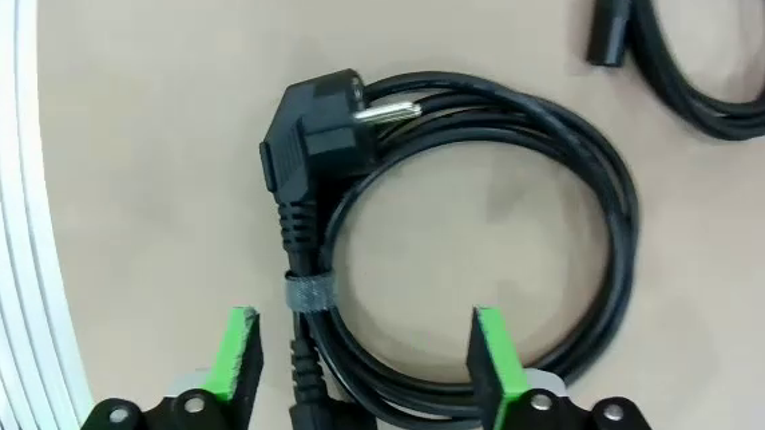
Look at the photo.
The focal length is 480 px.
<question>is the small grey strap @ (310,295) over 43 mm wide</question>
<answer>No.</answer>
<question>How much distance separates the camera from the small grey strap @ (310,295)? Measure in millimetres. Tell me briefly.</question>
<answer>175 mm or so.</answer>
